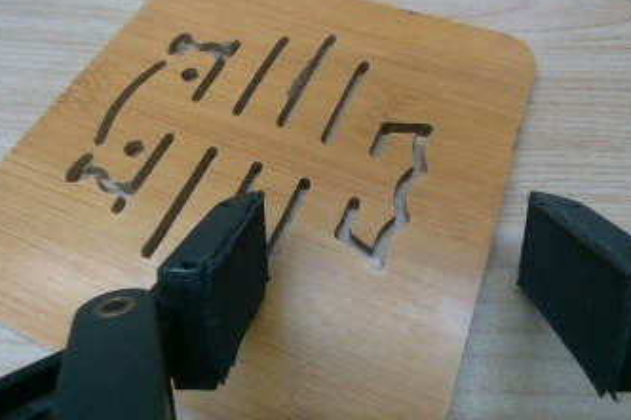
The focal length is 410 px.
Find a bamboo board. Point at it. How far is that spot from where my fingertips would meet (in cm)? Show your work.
Where the fingertips would meet: at (390, 215), depth ≈ 11.2 cm
Bamboo board: at (322, 97), depth ≈ 13.5 cm
Ahead = object depth − fingertip depth = 13.5 − 11.2 = 2.3 cm
Right of the fingertips ≈ -2.0 cm
Down from the fingertips ≈ -3.7 cm
Total distance = √(ahead² + right² + down²) = √(2.3² + (-2.0)² + (-3.7)²) = 4.8 cm
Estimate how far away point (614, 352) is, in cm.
6.5
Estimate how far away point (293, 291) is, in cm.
10.6
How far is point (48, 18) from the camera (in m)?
0.16
